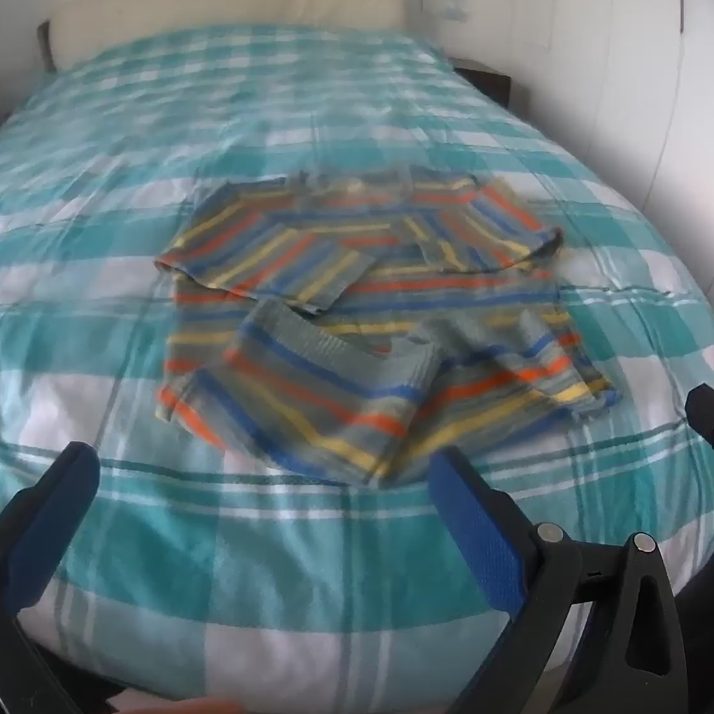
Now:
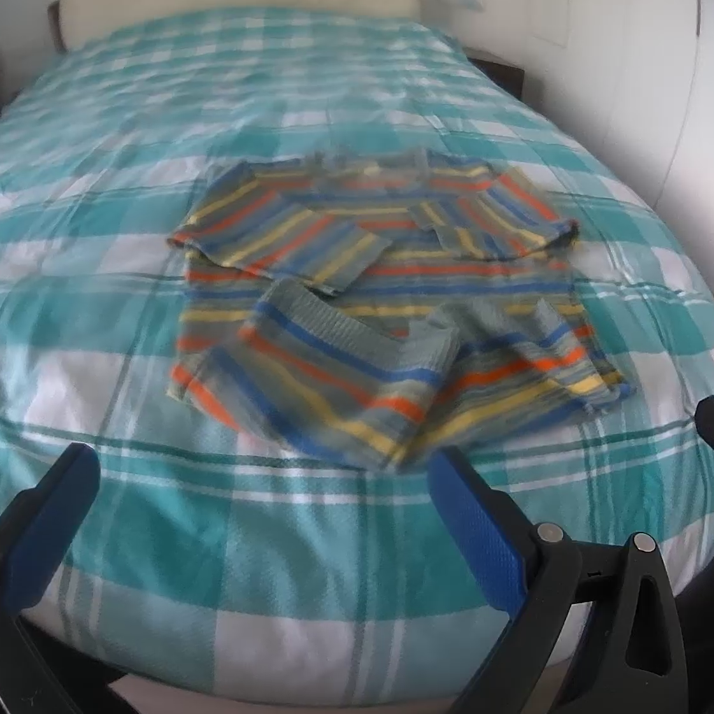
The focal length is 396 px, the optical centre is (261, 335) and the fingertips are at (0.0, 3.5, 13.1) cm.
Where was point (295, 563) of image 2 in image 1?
[281, 577]
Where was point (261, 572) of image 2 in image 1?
[248, 586]
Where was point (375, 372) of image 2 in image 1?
[357, 389]
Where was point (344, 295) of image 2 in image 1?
[327, 313]
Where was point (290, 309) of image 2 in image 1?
[274, 329]
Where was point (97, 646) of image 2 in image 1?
[93, 660]
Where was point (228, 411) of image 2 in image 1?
[214, 431]
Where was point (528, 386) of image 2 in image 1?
[512, 397]
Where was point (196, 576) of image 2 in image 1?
[186, 591]
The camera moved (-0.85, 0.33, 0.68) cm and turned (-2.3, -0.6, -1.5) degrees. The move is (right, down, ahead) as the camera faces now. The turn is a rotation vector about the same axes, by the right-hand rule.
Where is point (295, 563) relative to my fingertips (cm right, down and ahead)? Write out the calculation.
Match in image 1: (281, 577)
Lens distortion: too large to triangulate
Depth by eye ≈ 18.7 cm
Right of the camera ≈ 1.8 cm
Down from the camera ≈ 12.3 cm
From the fingertips = (right, down, depth) - fingertips = (1.8, 12.3, 18.7) - (0.0, 3.5, 13.1) = (1.8, 8.8, 5.6) cm
Between the fingers? no
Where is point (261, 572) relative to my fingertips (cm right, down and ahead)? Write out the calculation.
Match in image 1: (248, 586)
Lens distortion: too large to triangulate
Depth by eye ≈ 18.6 cm
Right of the camera ≈ 0.0 cm
Down from the camera ≈ 12.8 cm
From the fingertips = (right, down, depth) - fingertips = (0.0, 12.8, 18.6) - (0.0, 3.5, 13.1) = (0.0, 9.3, 5.5) cm
Between the fingers? no
